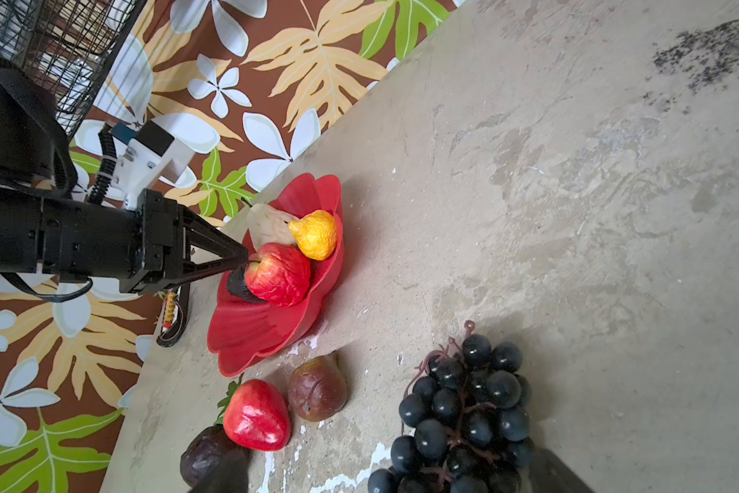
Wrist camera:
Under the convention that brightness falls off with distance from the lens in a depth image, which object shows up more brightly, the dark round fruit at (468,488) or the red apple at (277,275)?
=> the dark round fruit
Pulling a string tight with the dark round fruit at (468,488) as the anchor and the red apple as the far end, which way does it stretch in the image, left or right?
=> left
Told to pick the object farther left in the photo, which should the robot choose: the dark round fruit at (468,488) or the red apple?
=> the red apple
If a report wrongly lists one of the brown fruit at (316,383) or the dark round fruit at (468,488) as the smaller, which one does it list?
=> the brown fruit
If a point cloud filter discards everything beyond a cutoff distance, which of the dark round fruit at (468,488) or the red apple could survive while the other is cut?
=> the dark round fruit
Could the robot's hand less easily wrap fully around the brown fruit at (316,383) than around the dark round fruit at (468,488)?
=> yes
